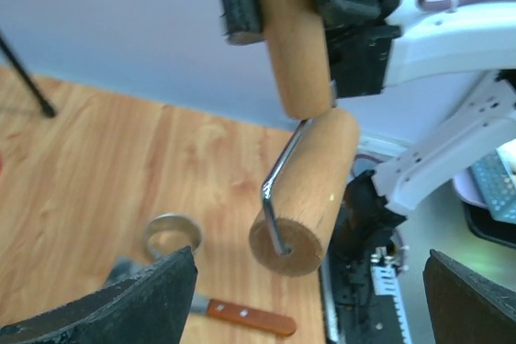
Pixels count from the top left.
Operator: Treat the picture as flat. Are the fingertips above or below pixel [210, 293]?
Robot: above
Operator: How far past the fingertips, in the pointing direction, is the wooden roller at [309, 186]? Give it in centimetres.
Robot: 2.1
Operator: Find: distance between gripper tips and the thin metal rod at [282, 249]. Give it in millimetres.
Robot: 12
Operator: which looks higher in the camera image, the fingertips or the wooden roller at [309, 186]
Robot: the wooden roller at [309, 186]
